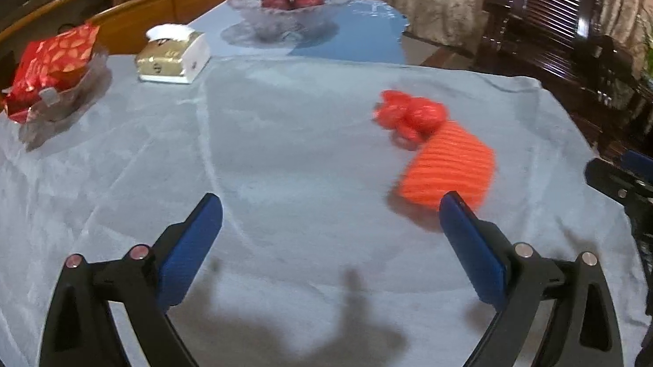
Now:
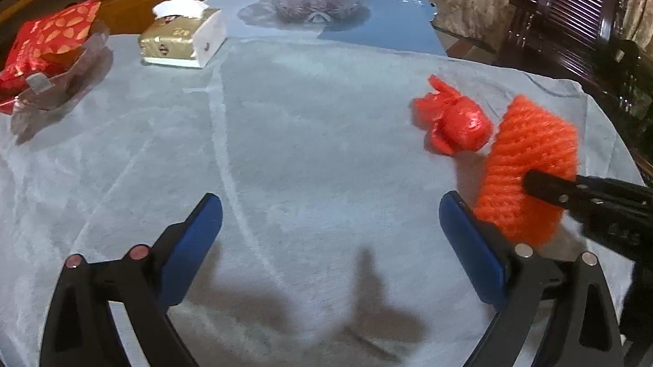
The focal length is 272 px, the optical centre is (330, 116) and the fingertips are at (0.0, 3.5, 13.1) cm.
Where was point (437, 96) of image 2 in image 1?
[384, 99]
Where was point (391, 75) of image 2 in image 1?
[347, 83]
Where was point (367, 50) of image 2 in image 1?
[328, 63]
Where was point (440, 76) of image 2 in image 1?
[389, 81]
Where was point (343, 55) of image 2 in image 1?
[307, 68]
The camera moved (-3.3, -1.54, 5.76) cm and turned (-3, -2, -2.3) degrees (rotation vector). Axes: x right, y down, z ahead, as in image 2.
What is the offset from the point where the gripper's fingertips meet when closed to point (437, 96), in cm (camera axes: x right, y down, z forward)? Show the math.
Same point in image 1: (384, 99)
Lens distortion: too large to triangulate
Estimated depth ≈ 26.2 cm
Right of the camera ≈ 10.9 cm
Down from the camera ≈ -2.0 cm
From the fingertips = (right, down, depth) - fingertips = (10.9, -2.0, 26.2) - (0.0, 3.5, 13.1) = (10.9, -5.5, 13.1) cm
Would closing now pinch that exact spot? no
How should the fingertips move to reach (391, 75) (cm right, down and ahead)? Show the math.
Same point in image 1: (347, 83)
Lens distortion: small
Corrected for the turn = (347, 83) rotated by (3, 2, 2.3) degrees = (358, 69)
Shift in x = 358 - 391 = -33 px
Pixels from centre = 358 - 330 = 28 px
Depth = (focal length × move right - pixels from centre × move ahead) / shift = (272 × (-3.3) - 28 × 5.76) / (-33) = (-897.6 - 161.28) / (-33) = -1058.88 / (-33) = 32.1 cm
Right of the camera = (x - centre x) × depth / focal length = (391 - 330) × 32.1 / 272 = 7.2 cm
Down from the camera = (y - centre y) × depth / focal length = (75 - 116) × 32.1 / 272 = -4.8 cm
From the fingertips = (right, down, depth) - fingertips = (7.2, -4.8, 32.1) - (0.0, 3.5, 13.1) = (7.2, -8.3, 19.0) cm
Would closing now pinch that exact spot? no
